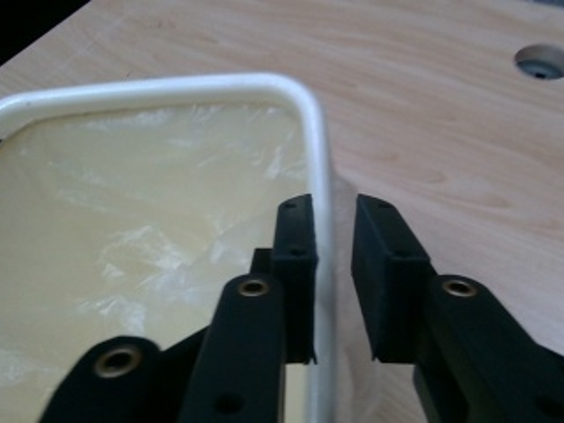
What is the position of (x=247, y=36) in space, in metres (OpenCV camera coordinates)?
(-0.039, -0.200, 0.436)

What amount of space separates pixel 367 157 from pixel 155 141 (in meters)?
0.182

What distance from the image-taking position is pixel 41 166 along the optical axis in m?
0.210

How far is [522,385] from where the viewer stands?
0.048 meters

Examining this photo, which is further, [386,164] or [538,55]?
[538,55]

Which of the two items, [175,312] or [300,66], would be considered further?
[300,66]

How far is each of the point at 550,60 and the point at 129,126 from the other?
0.374 meters

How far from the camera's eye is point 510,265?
10.10 inches

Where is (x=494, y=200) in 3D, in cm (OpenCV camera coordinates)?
(16.1, -0.9, 28.3)

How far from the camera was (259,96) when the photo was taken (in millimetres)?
183

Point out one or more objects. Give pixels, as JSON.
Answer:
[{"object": "clear plastic bag", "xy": [124, 238]}]

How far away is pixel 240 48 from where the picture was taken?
0.426 metres

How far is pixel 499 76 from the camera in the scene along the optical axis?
344 mm

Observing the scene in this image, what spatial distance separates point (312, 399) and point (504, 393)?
0.173 feet

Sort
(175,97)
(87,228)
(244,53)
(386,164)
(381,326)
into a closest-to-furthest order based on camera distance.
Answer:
1. (381,326)
2. (175,97)
3. (87,228)
4. (386,164)
5. (244,53)

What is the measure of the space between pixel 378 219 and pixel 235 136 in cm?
12.6

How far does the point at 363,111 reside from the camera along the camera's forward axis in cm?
34.9

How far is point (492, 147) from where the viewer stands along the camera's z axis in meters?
0.307
